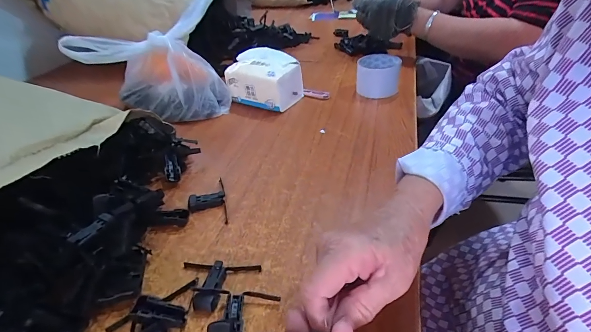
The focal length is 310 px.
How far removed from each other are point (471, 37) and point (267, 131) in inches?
18.44

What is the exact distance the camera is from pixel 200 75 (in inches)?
22.92

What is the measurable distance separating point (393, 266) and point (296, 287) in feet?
0.393

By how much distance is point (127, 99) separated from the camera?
2.055 feet

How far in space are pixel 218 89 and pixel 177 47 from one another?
10.3 cm

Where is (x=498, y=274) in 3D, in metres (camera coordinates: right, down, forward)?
(0.201, 0.107, 0.303)

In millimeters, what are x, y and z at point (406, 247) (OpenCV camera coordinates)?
(85, 62, 235)

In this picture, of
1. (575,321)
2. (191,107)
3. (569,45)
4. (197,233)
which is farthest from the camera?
(191,107)

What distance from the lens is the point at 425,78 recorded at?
0.953 metres

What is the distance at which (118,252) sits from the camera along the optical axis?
1.033ft

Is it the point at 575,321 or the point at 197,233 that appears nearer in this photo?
the point at 575,321

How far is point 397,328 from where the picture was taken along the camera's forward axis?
0.263m

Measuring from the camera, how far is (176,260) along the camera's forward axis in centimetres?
34.4

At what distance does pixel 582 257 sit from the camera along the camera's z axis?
18.5 cm

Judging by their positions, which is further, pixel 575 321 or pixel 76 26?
pixel 76 26

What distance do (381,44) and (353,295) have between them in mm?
702

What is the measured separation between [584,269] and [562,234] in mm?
22

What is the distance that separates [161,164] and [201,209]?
0.389 feet

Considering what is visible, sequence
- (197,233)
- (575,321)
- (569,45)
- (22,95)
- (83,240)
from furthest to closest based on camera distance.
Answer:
(22,95), (197,233), (83,240), (569,45), (575,321)

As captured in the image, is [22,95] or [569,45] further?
[22,95]

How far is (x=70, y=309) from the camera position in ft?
0.913

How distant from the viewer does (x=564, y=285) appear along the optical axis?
0.188 m

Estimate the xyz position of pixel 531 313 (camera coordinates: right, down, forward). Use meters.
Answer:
(0.192, 0.120, 0.249)
